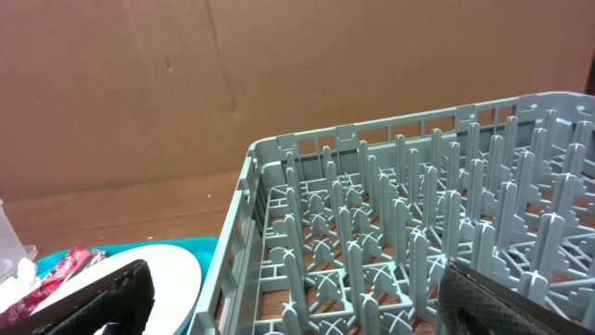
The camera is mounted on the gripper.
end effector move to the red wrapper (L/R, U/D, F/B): 0.302 m to the left, then 0.208 m down, then 0.161 m forward.
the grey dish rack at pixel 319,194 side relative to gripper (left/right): Right.
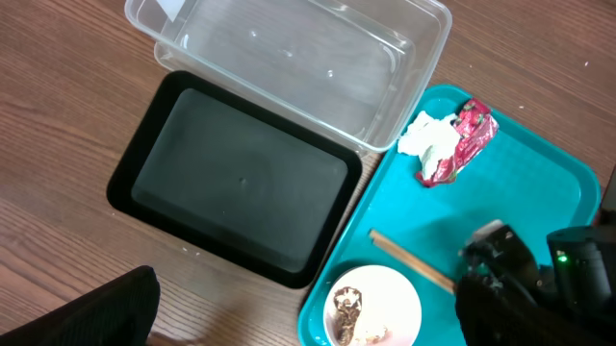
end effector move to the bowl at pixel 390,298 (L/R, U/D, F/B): 0.105 m to the right, then 0.247 m down, then 0.218 m forward.
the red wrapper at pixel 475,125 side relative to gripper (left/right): Right.
